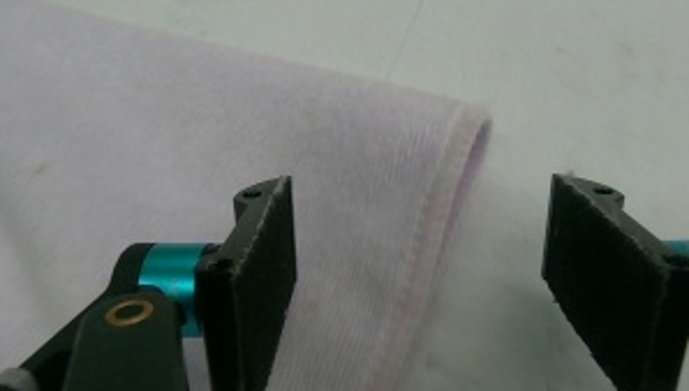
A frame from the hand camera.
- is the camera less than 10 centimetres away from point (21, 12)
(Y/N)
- N.
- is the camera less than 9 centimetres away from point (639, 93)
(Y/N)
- N.
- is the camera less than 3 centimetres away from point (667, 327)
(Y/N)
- N.
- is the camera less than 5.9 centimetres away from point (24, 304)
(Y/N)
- N.
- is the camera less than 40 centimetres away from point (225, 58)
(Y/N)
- Y.
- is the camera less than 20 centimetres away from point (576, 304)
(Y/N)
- Y.
